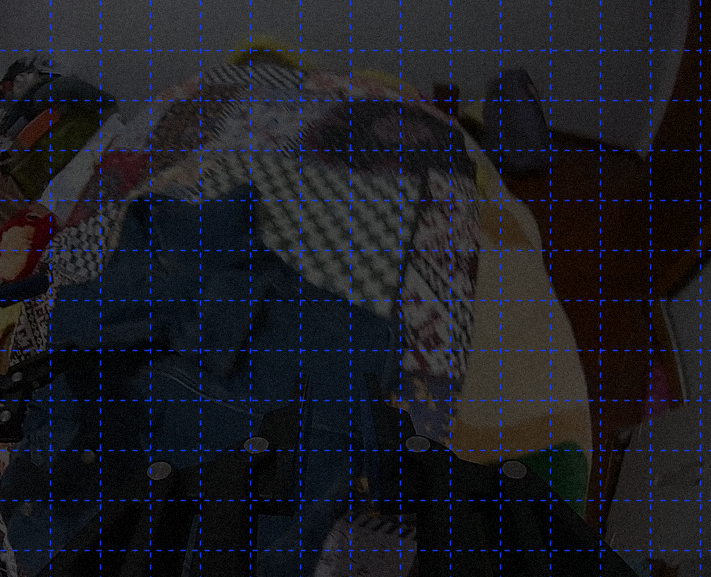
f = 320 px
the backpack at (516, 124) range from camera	108cm.
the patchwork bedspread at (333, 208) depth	36cm.
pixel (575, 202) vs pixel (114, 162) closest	Pixel (114, 162).
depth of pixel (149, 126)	53cm.
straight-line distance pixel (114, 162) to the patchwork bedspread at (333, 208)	54cm.
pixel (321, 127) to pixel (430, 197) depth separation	8cm.
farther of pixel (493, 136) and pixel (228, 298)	Pixel (493, 136).
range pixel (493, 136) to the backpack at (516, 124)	12cm.
